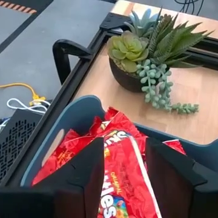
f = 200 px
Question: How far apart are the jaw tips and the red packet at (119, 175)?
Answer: around 6.5 centimeters

